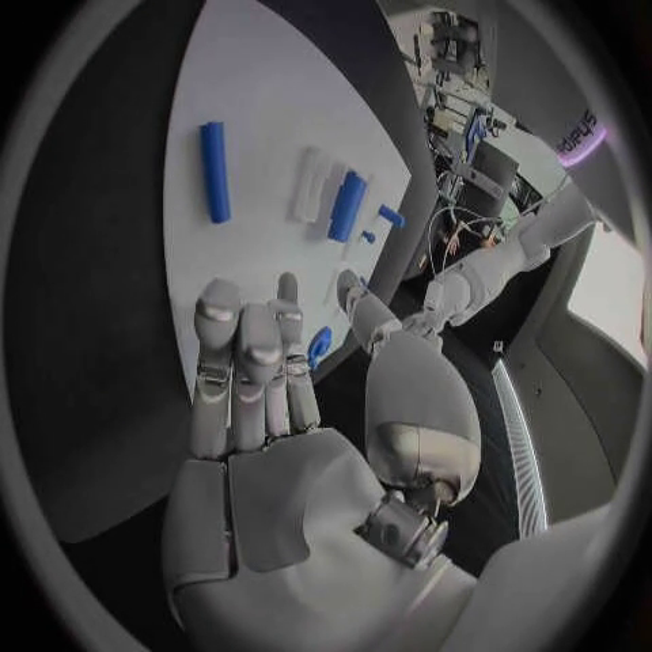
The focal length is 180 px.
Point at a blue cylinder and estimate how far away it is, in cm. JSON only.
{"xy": [349, 197], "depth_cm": 17.4}
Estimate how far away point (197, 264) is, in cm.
12.2
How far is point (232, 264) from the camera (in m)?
0.15
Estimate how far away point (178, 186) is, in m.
0.08
